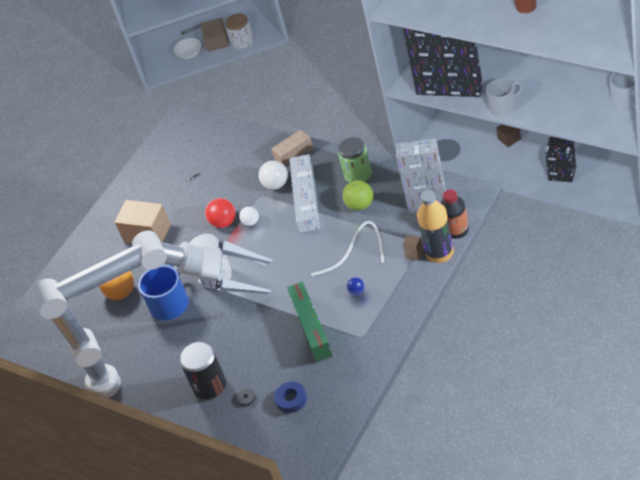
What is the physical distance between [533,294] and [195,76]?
1.59m

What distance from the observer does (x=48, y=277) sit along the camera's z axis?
3.29m

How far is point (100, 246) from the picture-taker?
3.32m

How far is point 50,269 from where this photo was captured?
3305 millimetres

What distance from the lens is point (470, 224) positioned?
10.298 ft

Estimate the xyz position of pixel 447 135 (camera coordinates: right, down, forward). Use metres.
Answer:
(0.411, -0.337, 4.567)

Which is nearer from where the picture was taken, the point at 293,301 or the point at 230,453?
the point at 230,453

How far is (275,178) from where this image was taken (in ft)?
10.78

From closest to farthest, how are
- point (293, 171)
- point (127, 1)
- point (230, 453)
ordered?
point (230, 453) < point (293, 171) < point (127, 1)

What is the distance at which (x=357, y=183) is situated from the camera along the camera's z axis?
3.20m

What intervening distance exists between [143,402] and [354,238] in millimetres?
596

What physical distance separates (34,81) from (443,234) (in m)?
2.59

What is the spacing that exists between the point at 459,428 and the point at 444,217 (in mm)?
1015

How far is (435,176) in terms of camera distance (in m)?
3.12

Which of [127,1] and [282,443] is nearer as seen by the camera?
[282,443]

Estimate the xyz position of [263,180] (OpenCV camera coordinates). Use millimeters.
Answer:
(-132, -139, 3294)

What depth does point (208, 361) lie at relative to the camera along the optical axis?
2890 millimetres

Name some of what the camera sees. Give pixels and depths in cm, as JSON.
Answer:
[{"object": "box", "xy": [292, 147], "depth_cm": 335.7}, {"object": "bottle", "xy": [455, 214], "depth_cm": 306.0}]
